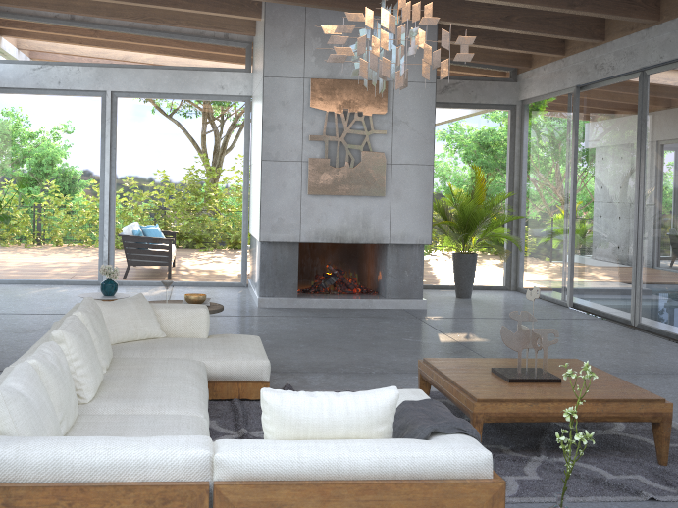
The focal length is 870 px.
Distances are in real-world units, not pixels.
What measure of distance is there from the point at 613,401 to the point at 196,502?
100 inches

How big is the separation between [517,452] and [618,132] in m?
6.13

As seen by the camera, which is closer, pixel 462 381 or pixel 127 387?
pixel 127 387

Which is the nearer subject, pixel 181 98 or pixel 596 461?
pixel 596 461

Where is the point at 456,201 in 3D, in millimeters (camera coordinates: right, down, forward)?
(1552, -700, 11626)

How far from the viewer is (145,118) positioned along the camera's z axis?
11838 millimetres

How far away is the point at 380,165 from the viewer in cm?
1019

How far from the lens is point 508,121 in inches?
499

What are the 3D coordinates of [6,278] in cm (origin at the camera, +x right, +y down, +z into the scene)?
(-456, 33, 1170)

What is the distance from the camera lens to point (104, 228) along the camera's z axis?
38.7ft

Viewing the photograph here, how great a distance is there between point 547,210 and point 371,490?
365 inches

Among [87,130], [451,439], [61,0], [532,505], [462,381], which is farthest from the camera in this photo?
[87,130]

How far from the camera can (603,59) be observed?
998 centimetres

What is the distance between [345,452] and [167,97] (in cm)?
962

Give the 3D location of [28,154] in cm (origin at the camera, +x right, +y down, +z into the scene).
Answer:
(-424, -136, 1163)

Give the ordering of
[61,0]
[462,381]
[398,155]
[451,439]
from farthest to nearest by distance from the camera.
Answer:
[61,0] → [398,155] → [462,381] → [451,439]

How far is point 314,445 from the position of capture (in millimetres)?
2967

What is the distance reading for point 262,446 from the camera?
2933mm

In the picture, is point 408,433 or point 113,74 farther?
point 113,74

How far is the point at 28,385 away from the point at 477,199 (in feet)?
29.6

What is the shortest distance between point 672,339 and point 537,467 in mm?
4765

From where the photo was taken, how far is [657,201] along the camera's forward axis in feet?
29.9

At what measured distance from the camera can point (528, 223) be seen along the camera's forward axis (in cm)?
1236
